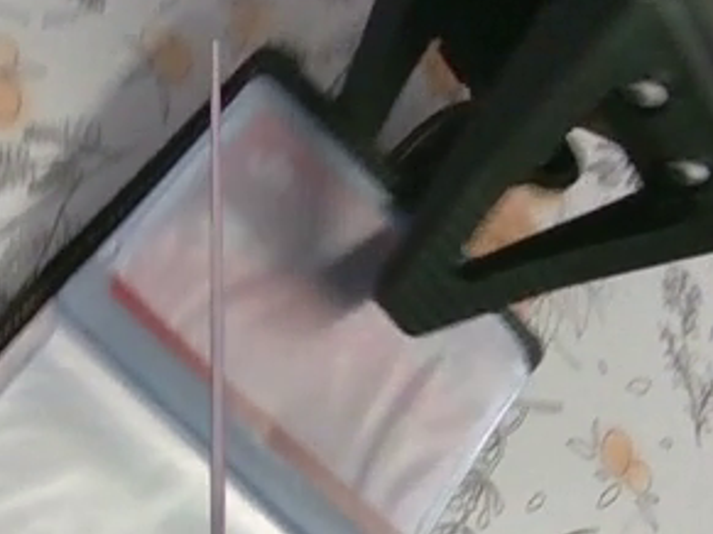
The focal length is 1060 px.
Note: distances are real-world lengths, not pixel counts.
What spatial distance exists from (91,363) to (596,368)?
0.519ft

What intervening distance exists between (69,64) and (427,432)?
11.7 cm

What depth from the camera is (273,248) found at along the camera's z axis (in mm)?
232

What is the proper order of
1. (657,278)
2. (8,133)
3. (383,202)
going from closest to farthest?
1. (8,133)
2. (383,202)
3. (657,278)

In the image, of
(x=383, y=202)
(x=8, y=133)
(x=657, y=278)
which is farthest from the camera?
(x=657, y=278)

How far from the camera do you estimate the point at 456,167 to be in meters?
0.211

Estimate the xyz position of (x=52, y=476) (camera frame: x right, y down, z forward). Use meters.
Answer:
(-0.058, 0.040, 0.196)

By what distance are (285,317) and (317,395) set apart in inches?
0.72

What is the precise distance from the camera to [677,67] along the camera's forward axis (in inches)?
7.85

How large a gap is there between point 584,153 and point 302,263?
0.134m

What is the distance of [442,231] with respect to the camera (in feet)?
0.694

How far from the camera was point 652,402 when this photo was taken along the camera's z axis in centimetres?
32.1

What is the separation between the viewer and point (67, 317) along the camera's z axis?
0.208 meters

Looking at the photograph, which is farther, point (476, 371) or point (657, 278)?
point (657, 278)

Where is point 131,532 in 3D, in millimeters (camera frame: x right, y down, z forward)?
(-44, 51, 202)

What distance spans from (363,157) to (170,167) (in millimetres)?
47

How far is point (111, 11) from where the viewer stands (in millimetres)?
249

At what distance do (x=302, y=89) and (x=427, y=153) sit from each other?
0.123 ft

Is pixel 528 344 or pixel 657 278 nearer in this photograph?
pixel 528 344

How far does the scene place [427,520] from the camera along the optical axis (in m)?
0.240

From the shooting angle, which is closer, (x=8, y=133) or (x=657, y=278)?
(x=8, y=133)

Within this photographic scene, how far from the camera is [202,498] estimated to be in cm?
21.3

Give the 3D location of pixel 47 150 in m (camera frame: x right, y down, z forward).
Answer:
(-0.069, -0.026, 0.228)
